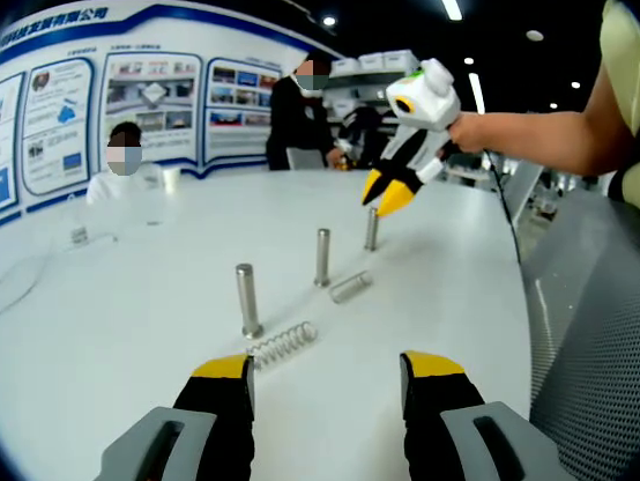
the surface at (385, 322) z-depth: 7.7 inches
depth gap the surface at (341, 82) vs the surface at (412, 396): 100.0 inches
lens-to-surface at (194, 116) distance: 73.0 inches
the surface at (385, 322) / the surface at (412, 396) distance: 5.0 inches
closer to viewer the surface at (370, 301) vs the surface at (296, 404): the surface at (296, 404)
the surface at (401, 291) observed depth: 9.5 inches
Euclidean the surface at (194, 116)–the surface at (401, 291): 93.4 inches
